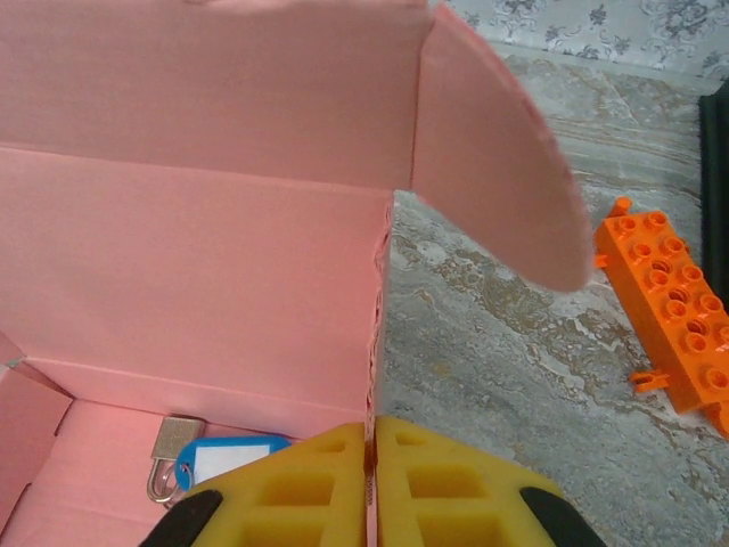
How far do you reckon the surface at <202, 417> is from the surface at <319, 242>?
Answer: 13.2 cm
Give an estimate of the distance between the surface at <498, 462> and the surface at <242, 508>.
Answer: 4.0 cm
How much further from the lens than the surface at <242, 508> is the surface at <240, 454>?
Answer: 11.5 cm
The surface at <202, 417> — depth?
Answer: 18.7 cm
